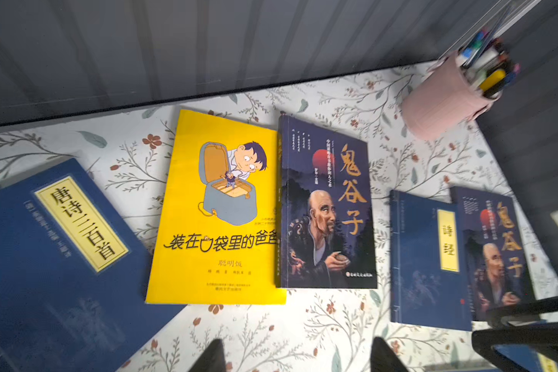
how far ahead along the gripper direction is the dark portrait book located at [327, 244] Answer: about 210 millimeters
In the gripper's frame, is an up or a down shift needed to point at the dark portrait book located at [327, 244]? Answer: down
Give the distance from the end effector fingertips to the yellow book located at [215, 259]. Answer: about 204 millimeters
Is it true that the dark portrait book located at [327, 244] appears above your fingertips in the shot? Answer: yes
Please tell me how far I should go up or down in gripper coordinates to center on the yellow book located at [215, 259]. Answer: 88 millimeters down
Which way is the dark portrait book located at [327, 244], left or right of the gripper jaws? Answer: right
